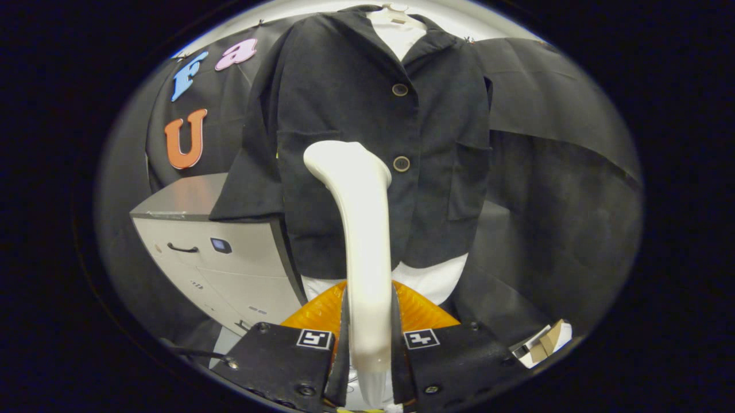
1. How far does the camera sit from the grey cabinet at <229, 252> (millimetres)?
Around 282 mm
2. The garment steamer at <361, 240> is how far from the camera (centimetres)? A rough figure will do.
Around 12 cm
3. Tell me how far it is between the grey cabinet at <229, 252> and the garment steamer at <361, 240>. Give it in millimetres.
Around 319 mm
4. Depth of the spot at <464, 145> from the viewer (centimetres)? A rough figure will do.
Around 24 cm
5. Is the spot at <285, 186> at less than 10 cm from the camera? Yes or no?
No
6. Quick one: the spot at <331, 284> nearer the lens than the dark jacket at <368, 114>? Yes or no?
No
